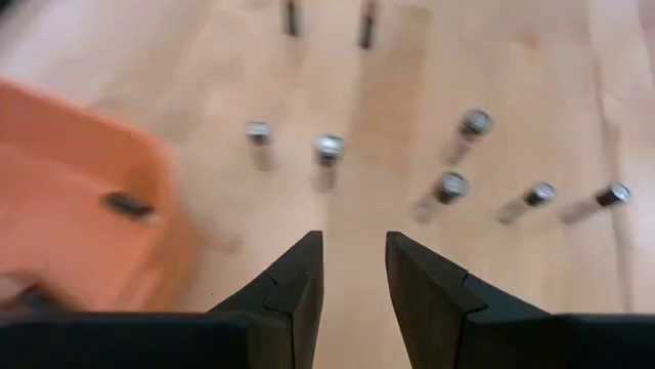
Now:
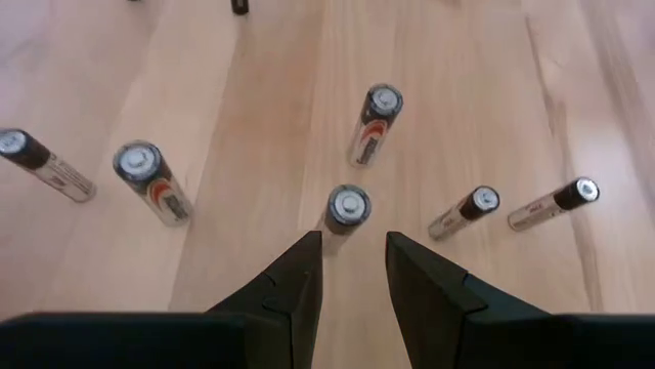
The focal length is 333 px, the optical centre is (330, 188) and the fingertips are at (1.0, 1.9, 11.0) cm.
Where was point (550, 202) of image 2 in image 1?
[593, 199]
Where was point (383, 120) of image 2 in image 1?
[475, 135]
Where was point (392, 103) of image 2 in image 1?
[484, 123]
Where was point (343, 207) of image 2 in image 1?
[448, 184]
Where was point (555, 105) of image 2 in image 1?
[610, 130]
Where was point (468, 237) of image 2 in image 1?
[528, 222]
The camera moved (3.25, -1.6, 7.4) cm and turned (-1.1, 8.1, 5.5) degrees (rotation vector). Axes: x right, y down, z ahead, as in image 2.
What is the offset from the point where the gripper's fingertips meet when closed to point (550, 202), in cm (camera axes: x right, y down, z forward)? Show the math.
In image 1: (593, 199)
Lens distortion: small
Without the rotation = (593, 199) rotated by (1.1, -8.1, -5.5) degrees = (523, 171)
Parallax in y = 171 - 202 = -31 px
Pixels from centre = 171 - 188 = -17 px
Depth = (focal length · move down - pixels from centre · move ahead) / parallax = (333 · (-1.6) - (-17) · 7.4) / (-31) = (-532.8 - (-125.8)) / (-31) = -407 / (-31) = 13.1 cm
Right of the camera = (x - centre x) · depth / focal length = (550 - 330) · 13.1 / 333 = 8.7 cm
Down from the camera = (y - centre y) · depth / focal length = (202 - 188) · 13.1 / 333 = 0.6 cm
Offset = (right, down, depth) - fingertips = (8.7, 0.6, 13.1) - (1.0, 1.9, 11.0) = (7.7, -1.3, 2.1) cm
Between the fingers? no
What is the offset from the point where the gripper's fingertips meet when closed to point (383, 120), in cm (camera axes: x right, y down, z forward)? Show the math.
In image 1: (475, 135)
Lens distortion: small
Without the rotation = (475, 135) rotated by (1.1, -8.1, -5.5) degrees = (417, 120)
Parallax in x = 417 - 383 = 34 px
Pixels from centre = 417 - 330 = 87 px
Depth = (focal length · move right - pixels from centre · move ahead) / parallax = (333 · 3.25 - 87 · 7.4) / 34 = (1082.25 - 643.8) / 34 = 438.45 / 34 = 12.9 cm
Right of the camera = (x - centre x) · depth / focal length = (383 - 330) · 12.9 / 333 = 2.1 cm
Down from the camera = (y - centre y) · depth / focal length = (120 - 188) · 12.9 / 333 = -2.6 cm
Offset = (right, down, depth) - fingertips = (2.1, -2.6, 12.9) - (1.0, 1.9, 11.0) = (1.1, -4.5, 1.9) cm
Between the fingers? no
